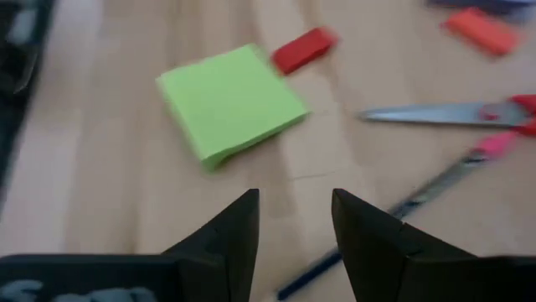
What movement along the gripper's own three axes takes its tips to the orange block seen at column 487, row 30, in centimetres? Number only. Count right and down and forward as positive.
(+15.2, -7.1, +12.4)
How big is the sideways gap from the hand to the small red block seen at column 311, row 45, and which way, in centimetres? Number only. Positive means right.
+2.2
How far does the TCP still need to travel forward to reach the level of the small red block seen at column 311, row 45, in centimetres? Number only.
12.2
